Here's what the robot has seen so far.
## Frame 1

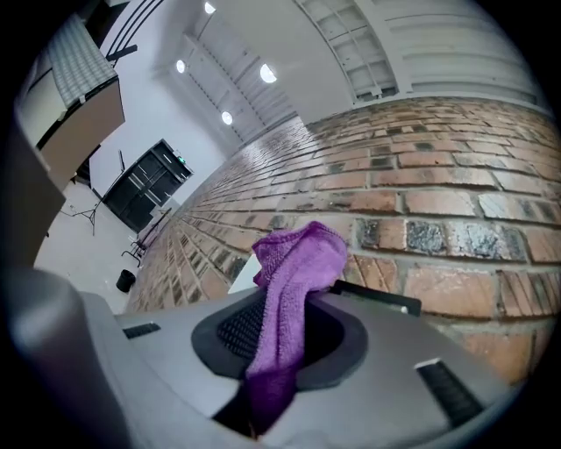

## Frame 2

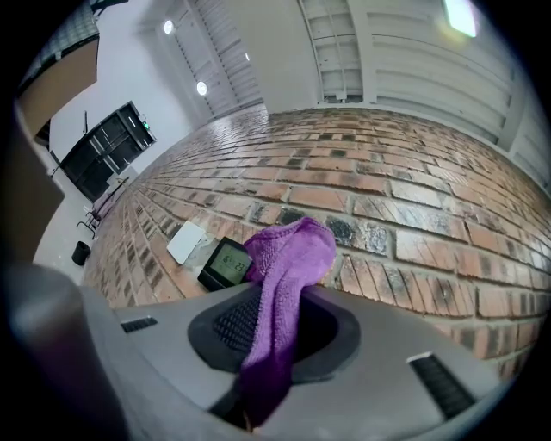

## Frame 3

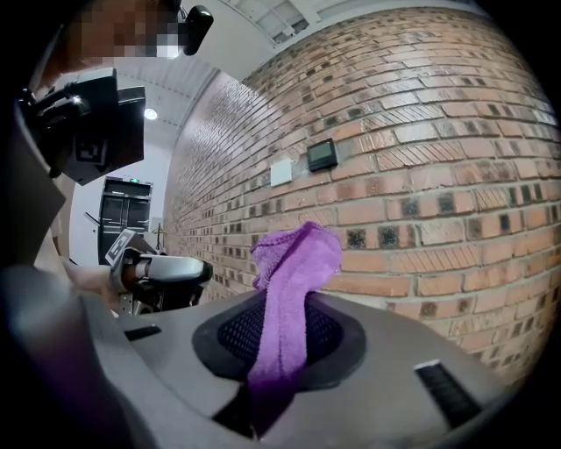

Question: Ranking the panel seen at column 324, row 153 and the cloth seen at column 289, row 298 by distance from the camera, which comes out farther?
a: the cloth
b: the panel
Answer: b

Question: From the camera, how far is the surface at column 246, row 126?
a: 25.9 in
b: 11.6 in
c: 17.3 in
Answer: a

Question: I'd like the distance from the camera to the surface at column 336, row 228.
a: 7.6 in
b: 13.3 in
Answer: b

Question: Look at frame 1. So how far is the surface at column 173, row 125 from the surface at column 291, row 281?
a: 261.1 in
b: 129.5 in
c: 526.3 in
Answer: a

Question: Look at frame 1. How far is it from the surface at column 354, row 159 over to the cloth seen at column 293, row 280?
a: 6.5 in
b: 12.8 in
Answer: b

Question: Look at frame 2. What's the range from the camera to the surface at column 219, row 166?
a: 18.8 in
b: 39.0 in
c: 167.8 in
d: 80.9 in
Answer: a

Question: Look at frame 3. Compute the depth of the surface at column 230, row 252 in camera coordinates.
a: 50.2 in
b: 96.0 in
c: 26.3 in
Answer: c

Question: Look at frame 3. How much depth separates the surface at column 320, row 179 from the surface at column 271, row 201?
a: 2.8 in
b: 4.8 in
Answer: b

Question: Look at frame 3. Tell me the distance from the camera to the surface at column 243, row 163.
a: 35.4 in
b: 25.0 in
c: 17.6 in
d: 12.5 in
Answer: b

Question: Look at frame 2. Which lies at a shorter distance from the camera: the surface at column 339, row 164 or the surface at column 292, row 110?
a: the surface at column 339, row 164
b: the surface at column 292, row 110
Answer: a

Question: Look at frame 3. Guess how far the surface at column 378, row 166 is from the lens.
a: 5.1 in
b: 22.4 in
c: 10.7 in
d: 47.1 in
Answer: c

